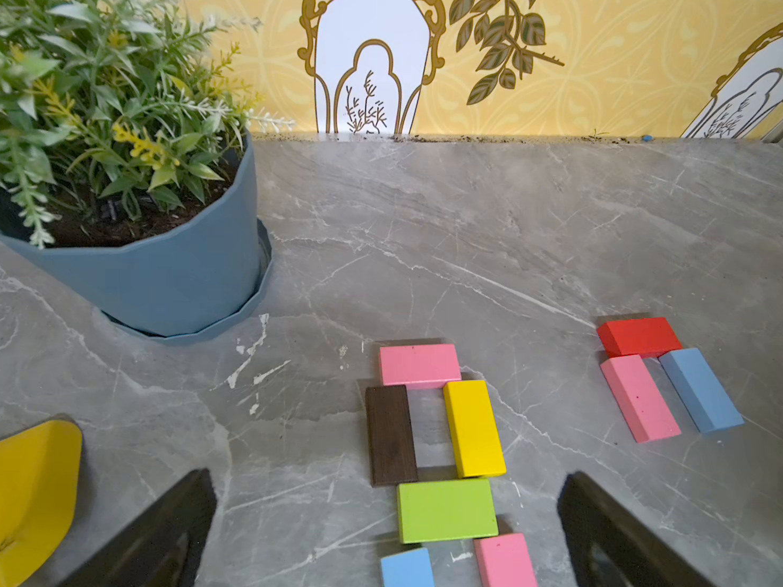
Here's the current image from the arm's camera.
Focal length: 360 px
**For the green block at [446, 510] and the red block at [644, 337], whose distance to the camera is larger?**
the red block

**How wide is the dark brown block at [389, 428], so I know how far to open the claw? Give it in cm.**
approx. 2.9 centimeters

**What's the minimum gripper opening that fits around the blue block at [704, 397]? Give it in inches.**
approx. 1.2 inches

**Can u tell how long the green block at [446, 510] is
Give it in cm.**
approx. 6.0 centimeters

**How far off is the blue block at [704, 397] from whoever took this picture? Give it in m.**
approx. 0.279 meters

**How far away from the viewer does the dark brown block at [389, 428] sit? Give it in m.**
approx. 0.243 meters

